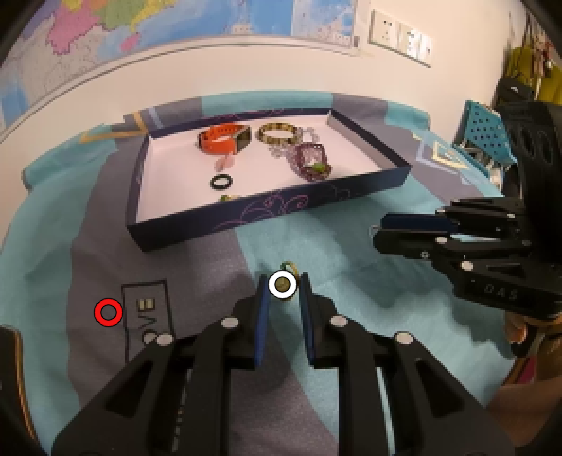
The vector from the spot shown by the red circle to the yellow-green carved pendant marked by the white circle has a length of 13 cm.
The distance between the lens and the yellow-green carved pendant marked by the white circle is 12 cm.
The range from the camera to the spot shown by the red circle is 11 cm.
